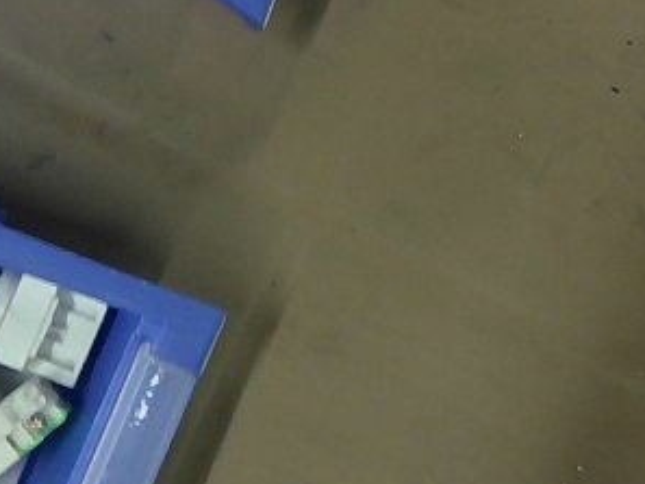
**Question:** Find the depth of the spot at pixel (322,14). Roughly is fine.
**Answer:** It's about 0.46 m away.

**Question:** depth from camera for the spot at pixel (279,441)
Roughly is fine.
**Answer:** Estimated at 0.46 m.

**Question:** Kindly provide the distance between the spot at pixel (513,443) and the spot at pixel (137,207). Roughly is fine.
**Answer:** About 0.21 m apart.

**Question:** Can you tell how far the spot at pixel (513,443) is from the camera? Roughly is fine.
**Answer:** It's about 0.47 m away.

